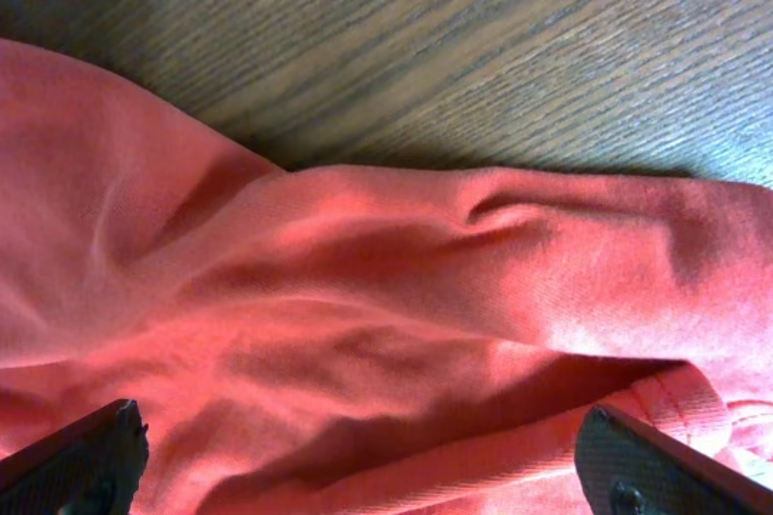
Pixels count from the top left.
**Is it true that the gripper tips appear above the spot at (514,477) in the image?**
Yes.

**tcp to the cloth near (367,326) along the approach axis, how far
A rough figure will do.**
~6 cm.

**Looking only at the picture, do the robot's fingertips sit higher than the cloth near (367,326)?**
No.

